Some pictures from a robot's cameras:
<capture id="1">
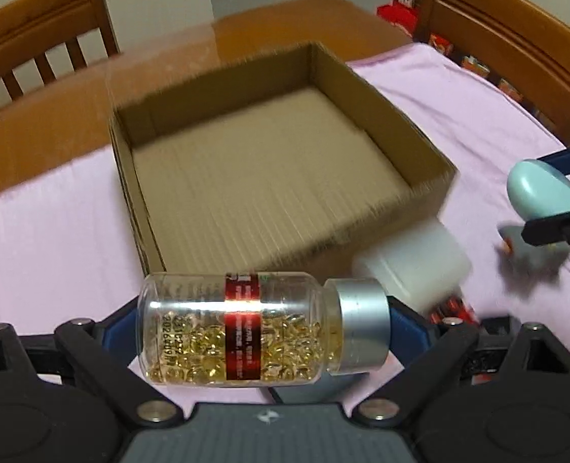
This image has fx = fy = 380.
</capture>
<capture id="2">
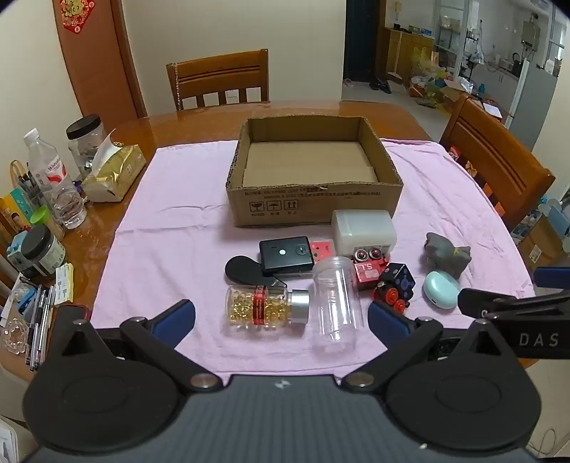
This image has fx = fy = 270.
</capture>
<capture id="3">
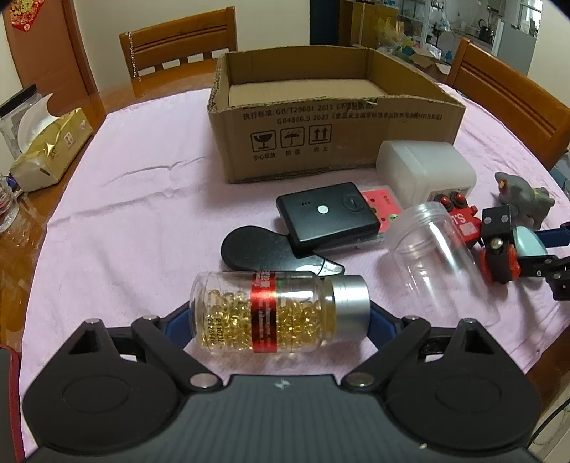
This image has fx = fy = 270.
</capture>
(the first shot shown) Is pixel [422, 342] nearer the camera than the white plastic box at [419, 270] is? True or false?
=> True.
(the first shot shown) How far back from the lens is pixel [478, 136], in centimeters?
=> 40.8
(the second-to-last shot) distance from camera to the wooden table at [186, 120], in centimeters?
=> 68.1
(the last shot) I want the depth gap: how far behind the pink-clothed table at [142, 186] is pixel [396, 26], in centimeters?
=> 236.3
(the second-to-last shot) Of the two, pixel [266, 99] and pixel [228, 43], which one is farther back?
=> pixel [228, 43]
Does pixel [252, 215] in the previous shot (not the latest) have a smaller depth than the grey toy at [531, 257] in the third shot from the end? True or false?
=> False.
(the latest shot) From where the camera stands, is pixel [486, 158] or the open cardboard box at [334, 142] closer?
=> open cardboard box at [334, 142]
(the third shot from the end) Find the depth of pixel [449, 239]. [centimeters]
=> 29.4
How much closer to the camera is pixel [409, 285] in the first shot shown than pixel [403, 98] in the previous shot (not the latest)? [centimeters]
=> 253.2
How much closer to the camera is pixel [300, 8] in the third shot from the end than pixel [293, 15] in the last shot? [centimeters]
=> 86.9
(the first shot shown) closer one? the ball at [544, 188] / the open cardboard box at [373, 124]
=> ball
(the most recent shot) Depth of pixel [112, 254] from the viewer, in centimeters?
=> 19.5
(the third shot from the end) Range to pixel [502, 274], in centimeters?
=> 31.6
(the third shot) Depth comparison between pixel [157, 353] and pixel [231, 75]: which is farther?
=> pixel [231, 75]
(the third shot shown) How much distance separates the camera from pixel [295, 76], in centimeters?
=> 37.8
